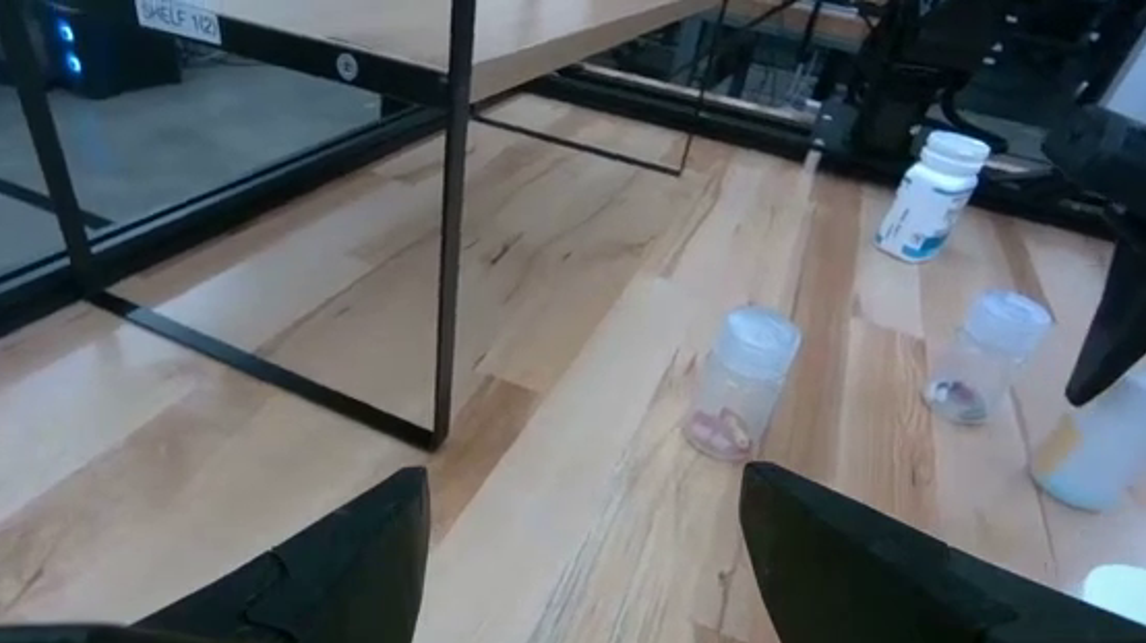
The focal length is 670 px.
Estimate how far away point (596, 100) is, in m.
0.716
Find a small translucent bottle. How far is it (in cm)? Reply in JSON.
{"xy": [1002, 331], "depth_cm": 31.3}
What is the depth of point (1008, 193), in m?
0.604
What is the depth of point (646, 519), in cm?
26.3
